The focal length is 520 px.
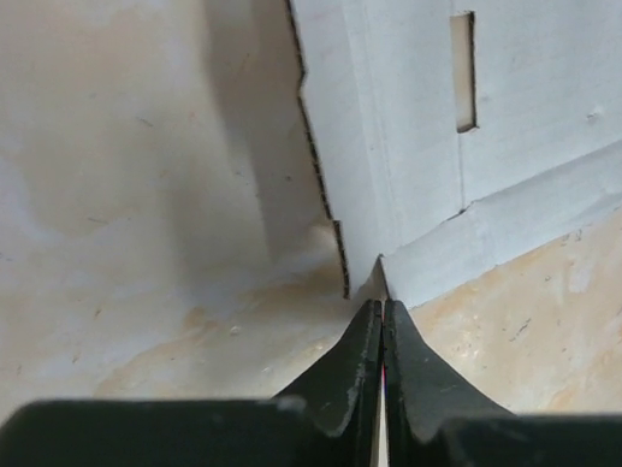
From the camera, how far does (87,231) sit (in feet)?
0.368

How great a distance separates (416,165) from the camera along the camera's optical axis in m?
0.137

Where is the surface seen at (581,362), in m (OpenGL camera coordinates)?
(0.118, -0.057, -0.212)

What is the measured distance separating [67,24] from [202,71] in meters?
0.024

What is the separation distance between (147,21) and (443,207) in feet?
0.286

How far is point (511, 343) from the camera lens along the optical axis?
0.185 meters

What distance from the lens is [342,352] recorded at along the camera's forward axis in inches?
4.06

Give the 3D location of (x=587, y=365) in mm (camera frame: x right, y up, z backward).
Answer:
(123, -59, -215)

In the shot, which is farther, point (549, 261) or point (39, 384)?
point (549, 261)

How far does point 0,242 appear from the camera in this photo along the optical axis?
0.107 metres

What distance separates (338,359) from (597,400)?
195 millimetres

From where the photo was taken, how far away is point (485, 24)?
0.426 feet

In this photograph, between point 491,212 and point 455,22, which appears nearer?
point 455,22

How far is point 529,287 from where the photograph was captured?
17.7 centimetres

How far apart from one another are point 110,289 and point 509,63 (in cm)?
11.5

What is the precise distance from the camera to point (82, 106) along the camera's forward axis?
103 mm

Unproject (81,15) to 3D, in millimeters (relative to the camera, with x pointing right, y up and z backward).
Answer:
(-40, 38, -98)

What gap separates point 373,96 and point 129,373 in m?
0.088

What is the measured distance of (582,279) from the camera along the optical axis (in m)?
0.189

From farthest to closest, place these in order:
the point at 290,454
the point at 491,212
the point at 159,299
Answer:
the point at 491,212, the point at 159,299, the point at 290,454

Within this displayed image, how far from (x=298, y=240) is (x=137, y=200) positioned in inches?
1.53

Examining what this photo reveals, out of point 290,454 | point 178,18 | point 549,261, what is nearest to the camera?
point 290,454
